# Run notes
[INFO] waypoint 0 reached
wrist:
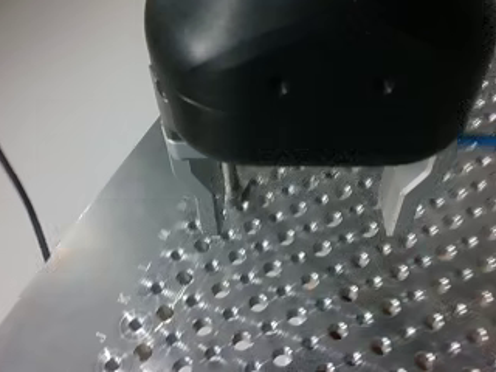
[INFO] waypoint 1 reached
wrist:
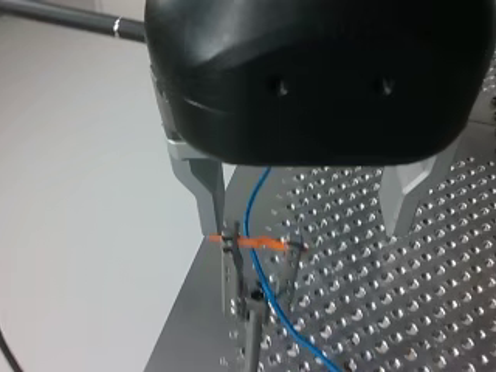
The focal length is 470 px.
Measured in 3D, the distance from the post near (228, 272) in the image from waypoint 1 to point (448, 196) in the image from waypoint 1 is 31.0 cm.
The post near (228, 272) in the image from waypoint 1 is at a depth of 19.9 cm.
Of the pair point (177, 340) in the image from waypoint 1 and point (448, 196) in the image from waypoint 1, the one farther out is point (448, 196) in the image from waypoint 1.
